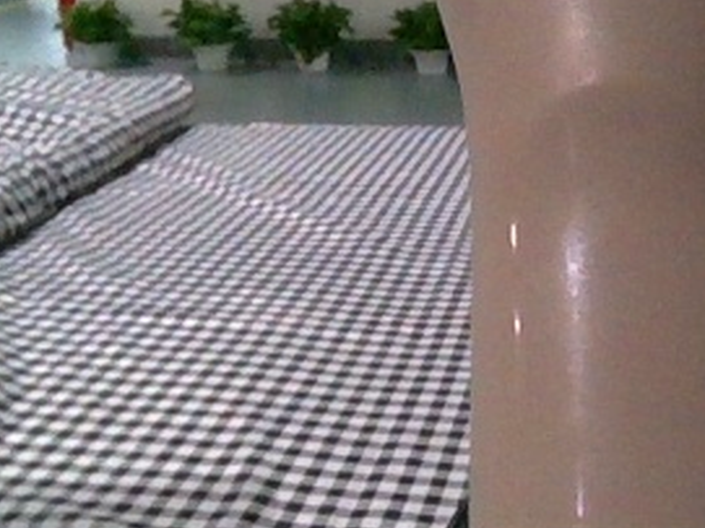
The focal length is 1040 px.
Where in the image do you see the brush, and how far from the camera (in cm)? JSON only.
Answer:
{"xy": [623, 253], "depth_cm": 7.6}

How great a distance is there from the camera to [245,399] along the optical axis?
0.825 metres

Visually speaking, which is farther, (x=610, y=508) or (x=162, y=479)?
(x=162, y=479)

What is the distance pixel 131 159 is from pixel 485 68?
145.9 cm

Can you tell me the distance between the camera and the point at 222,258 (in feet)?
3.716

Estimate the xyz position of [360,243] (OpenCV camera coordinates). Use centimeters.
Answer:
(1.1, -2.3, 116.1)

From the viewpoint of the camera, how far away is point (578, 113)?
8.1cm

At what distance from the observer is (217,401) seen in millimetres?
823

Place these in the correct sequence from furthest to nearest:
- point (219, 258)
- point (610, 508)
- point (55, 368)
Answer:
point (219, 258), point (55, 368), point (610, 508)

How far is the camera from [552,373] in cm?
7.5

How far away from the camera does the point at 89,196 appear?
1.376m

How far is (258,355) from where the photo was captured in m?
0.902

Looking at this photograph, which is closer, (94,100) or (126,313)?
(126,313)

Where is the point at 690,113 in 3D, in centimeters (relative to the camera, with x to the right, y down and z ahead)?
(2.7, -1.2, 7.9)

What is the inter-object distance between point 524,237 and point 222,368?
31.93 inches

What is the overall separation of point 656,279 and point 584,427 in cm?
1.2

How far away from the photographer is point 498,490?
0.076 m
